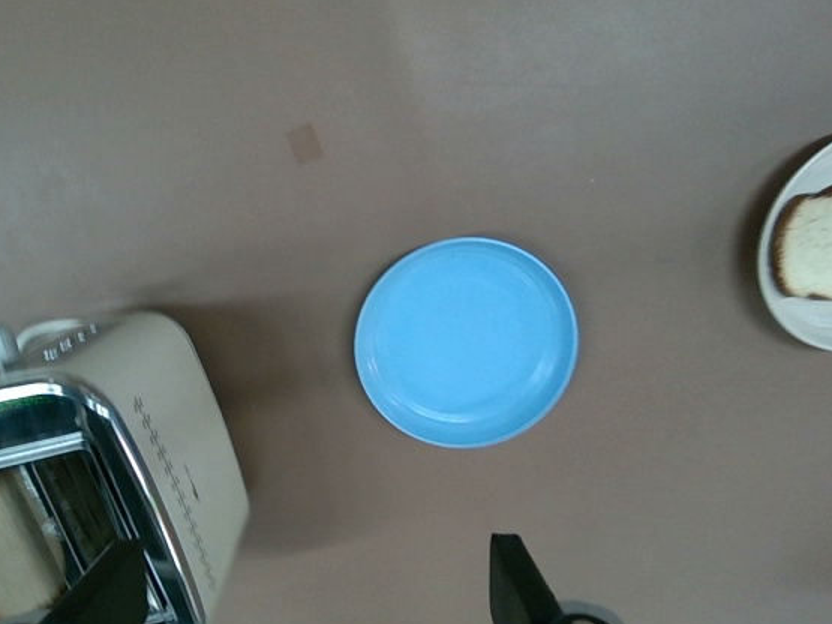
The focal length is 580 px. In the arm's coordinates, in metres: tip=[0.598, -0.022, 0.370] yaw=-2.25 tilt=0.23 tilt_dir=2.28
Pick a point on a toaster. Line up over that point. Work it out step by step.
Toaster: at (174, 456)
Where the gripper would land: (363, 267)
Error right in the picture ≈ -0.141 m
Error up in the picture ≈ -0.115 m
Picture right, in the arm's axes = (cos(yaw), sin(yaw)) = (cos(-2.25), sin(-2.25)) = (-0.628, -0.778)
Picture up, in the arm's axes = (-sin(yaw), cos(yaw)) = (0.778, -0.628)
Move = error right × picture right + error up × picture up = -0.141 × (-0.628, -0.778) + (-0.115) × (0.778, -0.628) = (-0.001, 0.182) m
Target = tip + move = (0.598, -0.022) + (-0.001, 0.182) = (0.597, 0.160) m
Distance to move = √((-0.001)² + 0.182²) = 0.182 m
Lined up before the move (within 0.02 m)? 0.182 ≥ 0.02, so no
